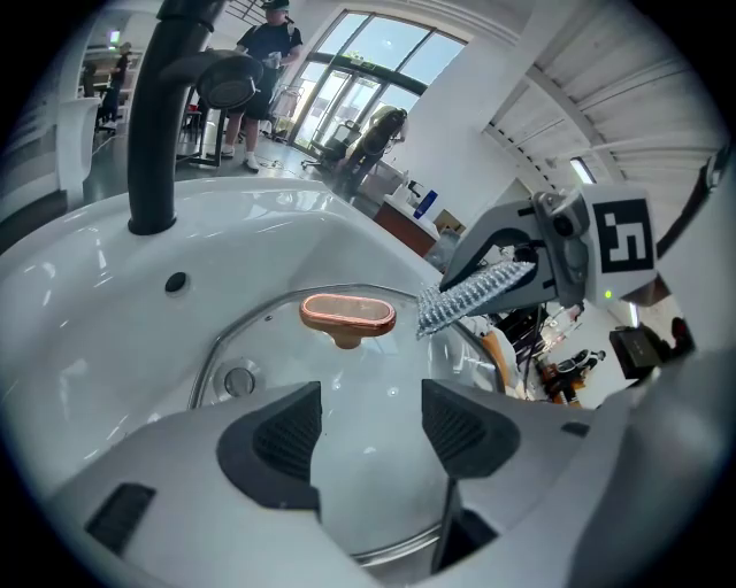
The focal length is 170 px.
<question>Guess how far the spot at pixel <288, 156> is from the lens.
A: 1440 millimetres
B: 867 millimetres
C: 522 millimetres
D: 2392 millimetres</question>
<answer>D</answer>
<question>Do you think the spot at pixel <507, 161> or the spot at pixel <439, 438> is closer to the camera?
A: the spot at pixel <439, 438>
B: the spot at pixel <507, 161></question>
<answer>A</answer>
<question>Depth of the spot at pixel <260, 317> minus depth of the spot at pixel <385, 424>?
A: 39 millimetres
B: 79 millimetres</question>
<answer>A</answer>
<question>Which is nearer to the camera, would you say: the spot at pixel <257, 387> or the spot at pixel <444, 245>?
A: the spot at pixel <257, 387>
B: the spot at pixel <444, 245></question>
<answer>A</answer>
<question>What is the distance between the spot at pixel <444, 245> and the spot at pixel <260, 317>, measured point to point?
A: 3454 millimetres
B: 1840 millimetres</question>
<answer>A</answer>
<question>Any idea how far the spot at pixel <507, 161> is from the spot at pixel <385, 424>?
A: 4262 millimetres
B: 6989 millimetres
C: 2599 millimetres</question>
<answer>A</answer>
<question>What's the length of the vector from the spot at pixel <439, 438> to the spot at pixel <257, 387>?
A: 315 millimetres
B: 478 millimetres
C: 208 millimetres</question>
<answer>C</answer>
